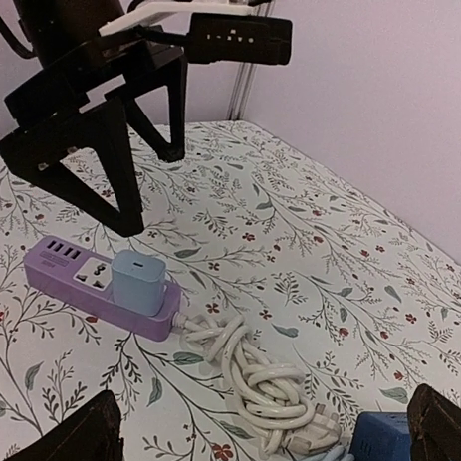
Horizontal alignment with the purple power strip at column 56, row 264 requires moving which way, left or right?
left
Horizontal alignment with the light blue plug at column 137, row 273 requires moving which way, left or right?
left
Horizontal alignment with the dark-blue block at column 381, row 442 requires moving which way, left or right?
right
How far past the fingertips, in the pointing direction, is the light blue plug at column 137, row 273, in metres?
0.15 metres
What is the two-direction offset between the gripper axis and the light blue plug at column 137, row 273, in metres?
left 0.09 metres, then down 0.04 metres
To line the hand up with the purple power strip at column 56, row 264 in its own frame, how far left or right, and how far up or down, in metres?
left 0.19 metres, then down 0.05 metres
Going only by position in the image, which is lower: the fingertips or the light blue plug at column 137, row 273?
the fingertips
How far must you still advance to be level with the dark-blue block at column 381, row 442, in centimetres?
5 centimetres
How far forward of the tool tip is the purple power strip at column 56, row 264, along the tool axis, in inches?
7 inches
